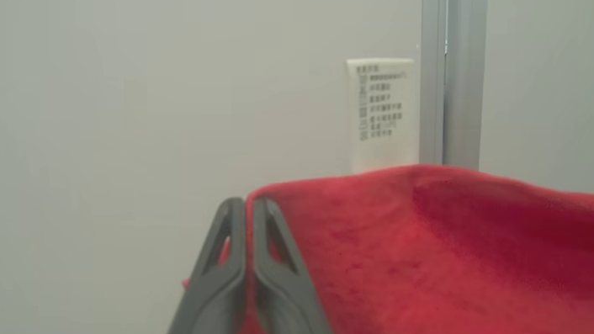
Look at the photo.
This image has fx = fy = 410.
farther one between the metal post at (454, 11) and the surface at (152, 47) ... metal post at (454, 11)
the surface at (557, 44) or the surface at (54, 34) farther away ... surface at (557, 44)
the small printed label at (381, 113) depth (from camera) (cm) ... 44.1
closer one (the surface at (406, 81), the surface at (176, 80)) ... surface at (176, 80)
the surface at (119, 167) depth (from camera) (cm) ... 38.5
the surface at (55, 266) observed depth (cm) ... 38.6
